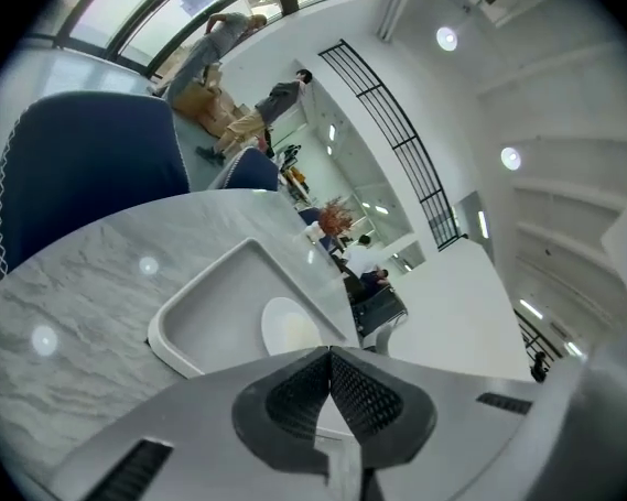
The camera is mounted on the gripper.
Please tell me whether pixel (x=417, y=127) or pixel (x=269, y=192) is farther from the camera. pixel (x=417, y=127)
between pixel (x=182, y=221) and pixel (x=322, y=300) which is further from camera pixel (x=322, y=300)
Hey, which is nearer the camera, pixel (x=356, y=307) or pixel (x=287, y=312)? pixel (x=287, y=312)
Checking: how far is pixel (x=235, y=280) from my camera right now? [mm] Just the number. 245
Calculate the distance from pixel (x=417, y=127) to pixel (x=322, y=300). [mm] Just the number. 4569
